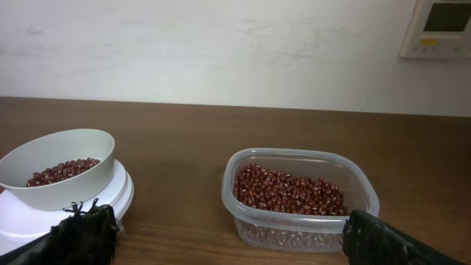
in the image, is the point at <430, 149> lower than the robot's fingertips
no
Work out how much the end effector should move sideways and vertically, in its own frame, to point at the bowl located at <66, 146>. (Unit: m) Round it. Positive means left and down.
(+0.23, +0.08)
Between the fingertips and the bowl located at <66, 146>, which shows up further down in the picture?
the fingertips
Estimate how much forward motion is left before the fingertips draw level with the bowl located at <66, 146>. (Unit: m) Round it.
0.22
